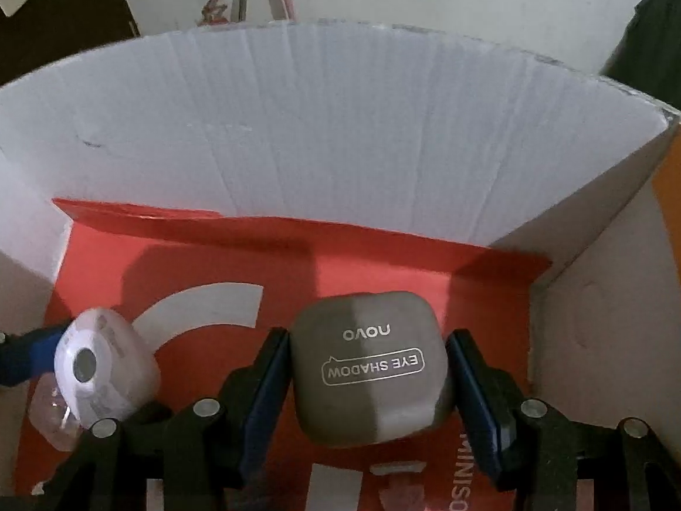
The physical width of the taupe eye shadow case @ 371,370 comes out to 0.046 m.
The camera is separated from the taupe eye shadow case @ 371,370 by 0.099 m.
The depth at the white case @ 101,370 is 0.099 m.
